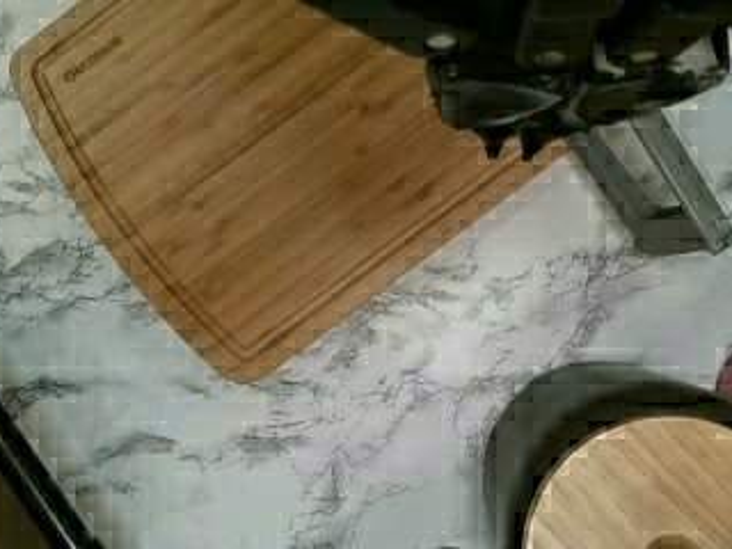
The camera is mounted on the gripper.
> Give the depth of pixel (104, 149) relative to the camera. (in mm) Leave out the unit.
509
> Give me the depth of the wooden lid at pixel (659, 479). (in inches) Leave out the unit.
12.9
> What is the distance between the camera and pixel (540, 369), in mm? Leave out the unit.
502
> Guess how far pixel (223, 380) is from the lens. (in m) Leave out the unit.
0.519
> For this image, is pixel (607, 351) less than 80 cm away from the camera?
yes
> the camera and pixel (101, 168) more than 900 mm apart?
no
